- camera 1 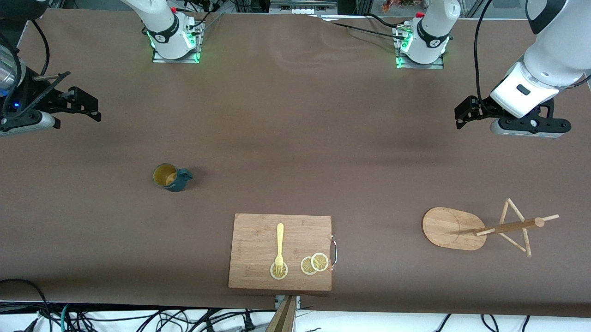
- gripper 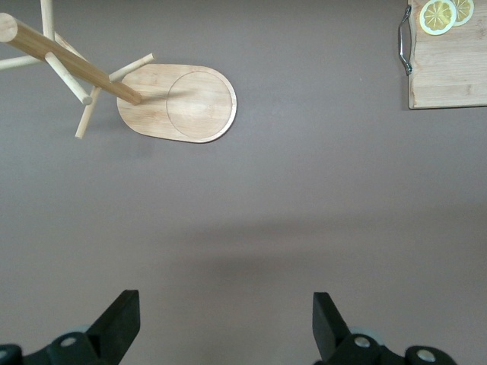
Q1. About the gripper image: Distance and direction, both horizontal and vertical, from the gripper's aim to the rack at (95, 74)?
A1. 18 centimeters left, 19 centimeters up.

